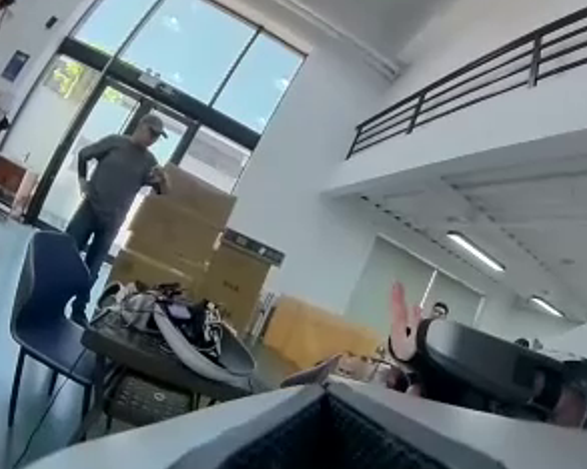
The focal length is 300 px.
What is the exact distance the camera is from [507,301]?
528.0 centimetres

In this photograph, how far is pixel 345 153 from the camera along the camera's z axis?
180.34 inches

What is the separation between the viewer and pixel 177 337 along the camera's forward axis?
3.102 ft

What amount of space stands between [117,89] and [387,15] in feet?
14.452

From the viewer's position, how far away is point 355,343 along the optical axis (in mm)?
3875

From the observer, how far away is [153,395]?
4.032 feet

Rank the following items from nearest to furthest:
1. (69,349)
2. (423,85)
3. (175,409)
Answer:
(69,349) → (175,409) → (423,85)

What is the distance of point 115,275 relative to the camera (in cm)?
241.4

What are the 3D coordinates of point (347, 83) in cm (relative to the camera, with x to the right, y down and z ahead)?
(86.3, -248.8, 457.9)

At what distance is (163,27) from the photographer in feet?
13.425

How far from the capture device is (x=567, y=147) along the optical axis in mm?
1319

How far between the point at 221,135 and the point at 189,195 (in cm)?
198.8

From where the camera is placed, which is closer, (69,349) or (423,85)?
(69,349)

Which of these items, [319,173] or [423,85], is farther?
[319,173]

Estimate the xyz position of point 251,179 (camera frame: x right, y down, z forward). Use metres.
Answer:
(-0.604, -0.785, 4.256)

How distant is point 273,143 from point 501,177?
3.064 meters

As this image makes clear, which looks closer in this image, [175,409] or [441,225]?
[175,409]

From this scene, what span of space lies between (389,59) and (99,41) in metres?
4.650

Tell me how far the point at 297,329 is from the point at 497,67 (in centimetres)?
374.5

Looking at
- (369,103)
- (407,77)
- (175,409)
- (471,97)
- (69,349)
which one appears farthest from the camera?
(369,103)

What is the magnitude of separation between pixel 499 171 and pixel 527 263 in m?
2.190

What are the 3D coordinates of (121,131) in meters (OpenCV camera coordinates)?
(-2.525, -1.488, 3.996)

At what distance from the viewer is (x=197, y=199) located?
2797 millimetres
